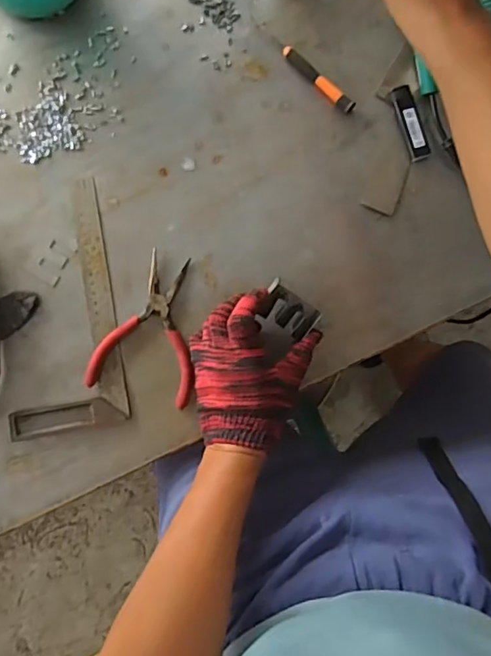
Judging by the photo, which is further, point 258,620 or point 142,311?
point 142,311

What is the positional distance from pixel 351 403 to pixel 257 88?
0.931m

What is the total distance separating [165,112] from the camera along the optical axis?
53.7 centimetres

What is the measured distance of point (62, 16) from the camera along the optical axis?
532 millimetres

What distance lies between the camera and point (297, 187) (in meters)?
0.542

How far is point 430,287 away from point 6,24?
0.528 metres

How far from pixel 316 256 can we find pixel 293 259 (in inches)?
0.98

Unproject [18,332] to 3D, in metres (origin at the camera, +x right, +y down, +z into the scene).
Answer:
(-0.228, 0.003, 0.540)

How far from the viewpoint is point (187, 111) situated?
21.17 inches

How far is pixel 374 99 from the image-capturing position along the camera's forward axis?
54.0 centimetres

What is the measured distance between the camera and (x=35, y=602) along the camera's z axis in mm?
1293

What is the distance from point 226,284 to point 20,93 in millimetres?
291

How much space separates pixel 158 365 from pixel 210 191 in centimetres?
18.9

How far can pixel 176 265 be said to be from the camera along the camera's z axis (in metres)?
0.539

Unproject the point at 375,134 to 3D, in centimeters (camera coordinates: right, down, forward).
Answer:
(14.1, -21.1, 54.4)

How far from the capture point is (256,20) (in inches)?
20.96

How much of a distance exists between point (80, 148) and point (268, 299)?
0.252m

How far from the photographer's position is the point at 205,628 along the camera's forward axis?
16.03 inches

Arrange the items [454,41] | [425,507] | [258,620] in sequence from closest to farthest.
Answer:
[454,41] < [258,620] < [425,507]

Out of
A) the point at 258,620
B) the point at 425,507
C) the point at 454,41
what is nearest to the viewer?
the point at 454,41

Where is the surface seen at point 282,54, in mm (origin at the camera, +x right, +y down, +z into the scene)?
(40, -293, 533)

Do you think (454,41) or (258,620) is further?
(258,620)

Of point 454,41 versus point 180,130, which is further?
point 180,130
